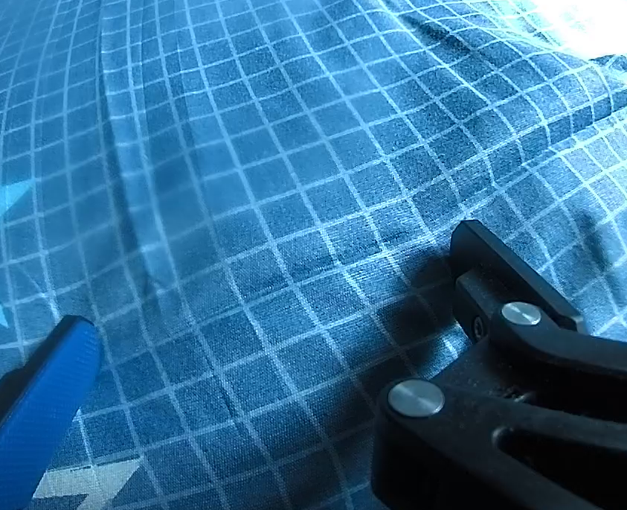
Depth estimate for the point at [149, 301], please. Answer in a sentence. The point at [149, 301] has a depth from the camera of 14.1cm.
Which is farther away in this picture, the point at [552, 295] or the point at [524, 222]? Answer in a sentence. Of the point at [552, 295] and the point at [524, 222], the one with the larger depth is the point at [524, 222].
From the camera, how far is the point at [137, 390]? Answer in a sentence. Seen from the camera, the point at [137, 390] lies at a depth of 12.8cm.
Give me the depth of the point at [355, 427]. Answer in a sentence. The distance between the lens and the point at [355, 427] is 12.2cm.
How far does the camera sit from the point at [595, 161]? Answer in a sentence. The depth of the point at [595, 161] is 15.8cm.
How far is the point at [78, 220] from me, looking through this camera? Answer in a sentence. The range from the camera to the point at [78, 220] is 15.7cm.
